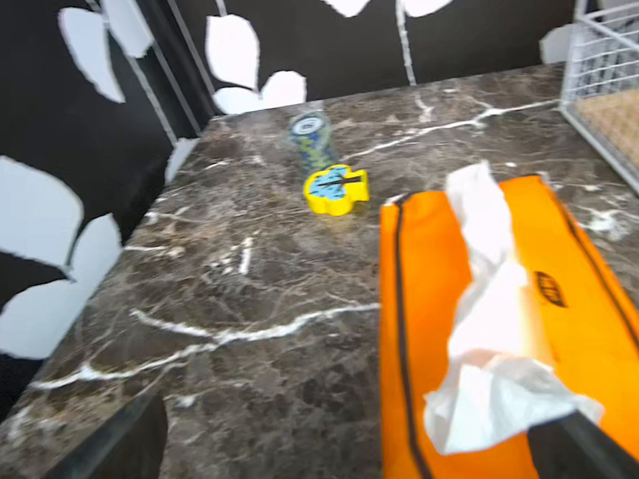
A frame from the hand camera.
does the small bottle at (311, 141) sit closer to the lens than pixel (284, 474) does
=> no
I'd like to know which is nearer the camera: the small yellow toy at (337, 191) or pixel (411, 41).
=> the small yellow toy at (337, 191)
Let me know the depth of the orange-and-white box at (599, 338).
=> 0.115 m
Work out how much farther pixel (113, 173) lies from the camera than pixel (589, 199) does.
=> 0.152 m
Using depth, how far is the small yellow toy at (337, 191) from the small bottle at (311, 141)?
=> 0.048 m
